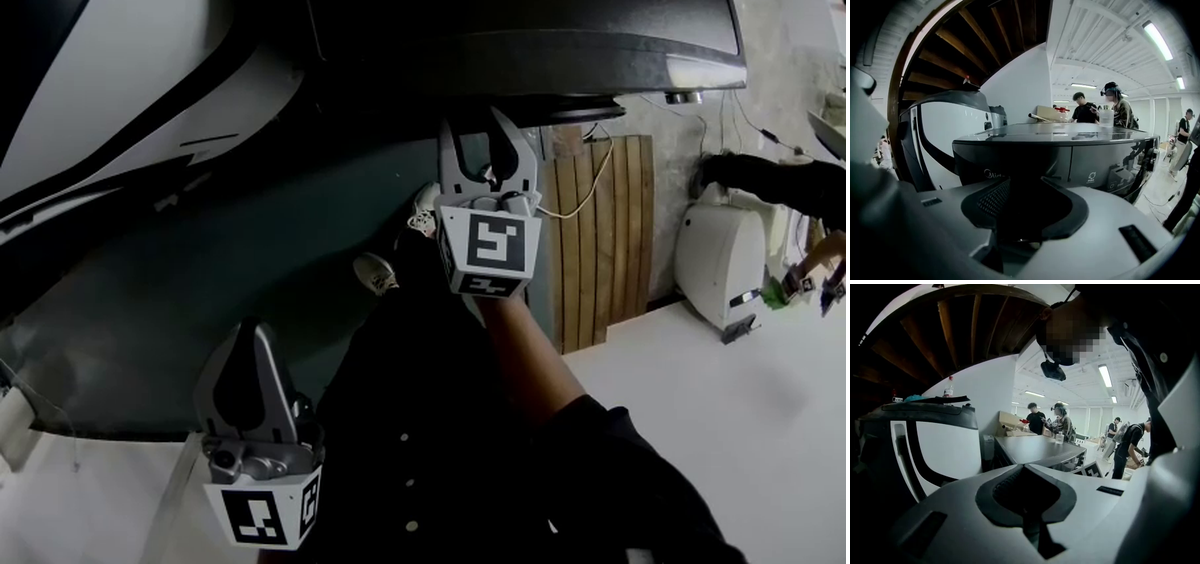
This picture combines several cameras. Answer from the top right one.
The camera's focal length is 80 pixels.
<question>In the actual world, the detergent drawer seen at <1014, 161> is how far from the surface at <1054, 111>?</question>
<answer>5.0 ft</answer>
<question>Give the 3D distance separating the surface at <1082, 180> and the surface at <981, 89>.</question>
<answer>6.0 ft</answer>
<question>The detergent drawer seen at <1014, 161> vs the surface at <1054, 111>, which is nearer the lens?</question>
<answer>The detergent drawer seen at <1014, 161></answer>
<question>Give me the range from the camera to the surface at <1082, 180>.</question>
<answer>0.3 ft</answer>
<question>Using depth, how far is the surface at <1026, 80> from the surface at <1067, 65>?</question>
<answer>5.3 ft</answer>
